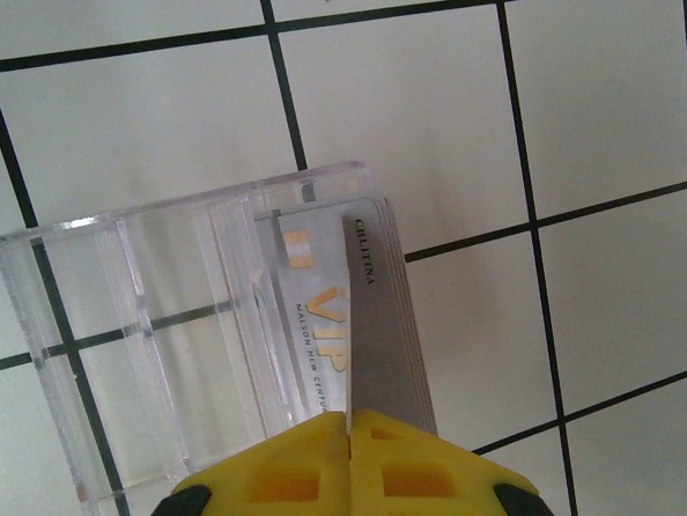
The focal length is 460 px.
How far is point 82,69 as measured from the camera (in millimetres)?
160

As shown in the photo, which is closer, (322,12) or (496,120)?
(322,12)

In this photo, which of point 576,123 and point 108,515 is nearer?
point 108,515

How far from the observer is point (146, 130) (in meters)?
0.167

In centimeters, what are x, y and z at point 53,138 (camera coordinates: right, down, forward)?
(-10.2, -4.2, 16.0)

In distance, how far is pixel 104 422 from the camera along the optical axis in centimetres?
17.1

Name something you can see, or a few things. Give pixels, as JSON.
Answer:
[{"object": "credit cards", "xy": [378, 333]}]

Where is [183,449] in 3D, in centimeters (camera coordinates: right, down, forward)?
(-6.4, 7.6, 17.8)

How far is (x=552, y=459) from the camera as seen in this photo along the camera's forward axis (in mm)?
228

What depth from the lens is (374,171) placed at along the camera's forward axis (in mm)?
191

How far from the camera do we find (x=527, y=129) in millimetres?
208

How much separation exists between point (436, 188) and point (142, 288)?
126 mm

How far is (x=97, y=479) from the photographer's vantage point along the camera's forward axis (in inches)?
6.77

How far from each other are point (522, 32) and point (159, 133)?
0.525 feet

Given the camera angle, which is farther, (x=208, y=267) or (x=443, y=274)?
(x=443, y=274)

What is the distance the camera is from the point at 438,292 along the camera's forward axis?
0.203 metres

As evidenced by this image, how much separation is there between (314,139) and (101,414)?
0.441ft

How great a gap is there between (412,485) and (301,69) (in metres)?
0.157
